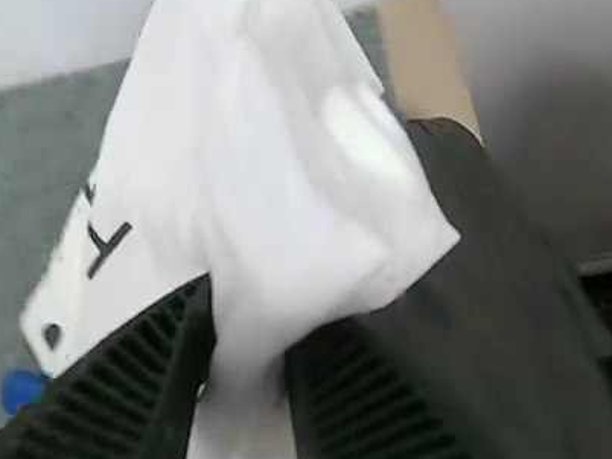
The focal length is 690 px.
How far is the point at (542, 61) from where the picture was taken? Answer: About 0.476 meters.
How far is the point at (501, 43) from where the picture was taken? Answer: About 0.448 meters.
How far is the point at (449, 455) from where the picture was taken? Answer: About 0.088 meters.
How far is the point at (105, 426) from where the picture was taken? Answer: About 0.091 meters.
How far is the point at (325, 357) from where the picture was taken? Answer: About 0.108 meters.
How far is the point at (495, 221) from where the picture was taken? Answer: About 0.303 meters.
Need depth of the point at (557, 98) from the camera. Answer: About 0.525 meters.
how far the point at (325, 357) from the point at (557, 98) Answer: About 0.472 meters.
